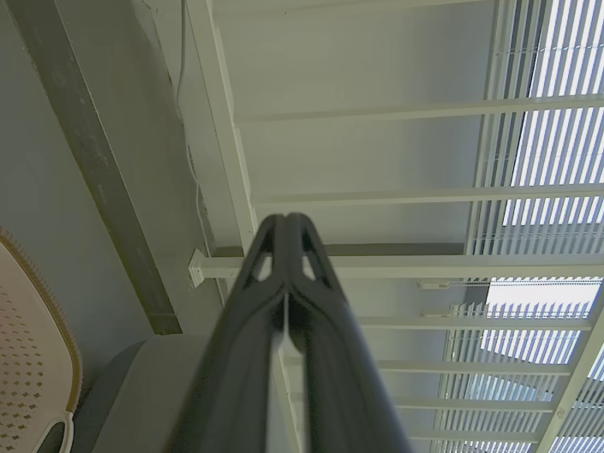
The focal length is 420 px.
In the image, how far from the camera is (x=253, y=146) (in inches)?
42.45

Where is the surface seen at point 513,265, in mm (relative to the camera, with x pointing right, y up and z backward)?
(472, -87, -969)

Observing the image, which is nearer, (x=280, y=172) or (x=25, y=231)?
(x=25, y=231)

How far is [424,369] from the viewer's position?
4.017 ft

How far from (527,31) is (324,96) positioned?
43.3cm

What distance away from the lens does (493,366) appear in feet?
3.928

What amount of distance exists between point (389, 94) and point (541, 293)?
2.091 ft

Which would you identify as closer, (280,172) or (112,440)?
(112,440)

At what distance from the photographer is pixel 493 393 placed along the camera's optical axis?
1.305 m

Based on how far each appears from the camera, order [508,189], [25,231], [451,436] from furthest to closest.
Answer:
[451,436] → [508,189] → [25,231]

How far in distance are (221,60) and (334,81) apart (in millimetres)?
343

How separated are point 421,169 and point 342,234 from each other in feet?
0.940

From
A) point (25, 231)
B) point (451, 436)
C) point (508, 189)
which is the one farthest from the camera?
point (451, 436)

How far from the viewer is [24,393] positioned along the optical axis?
0.485 metres

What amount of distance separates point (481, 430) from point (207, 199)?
1109mm

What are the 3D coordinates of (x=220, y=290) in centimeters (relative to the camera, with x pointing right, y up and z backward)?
(-24.1, -19.0, -123.6)

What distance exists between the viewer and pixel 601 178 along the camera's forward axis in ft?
2.986

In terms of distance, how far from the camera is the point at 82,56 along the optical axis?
60.7cm

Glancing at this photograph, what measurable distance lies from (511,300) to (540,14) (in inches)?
27.04

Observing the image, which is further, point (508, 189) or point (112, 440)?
point (508, 189)

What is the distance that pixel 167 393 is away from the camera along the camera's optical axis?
644 millimetres

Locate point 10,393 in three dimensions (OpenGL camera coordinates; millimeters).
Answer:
(-353, -204, -483)

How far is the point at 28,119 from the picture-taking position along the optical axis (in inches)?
23.04
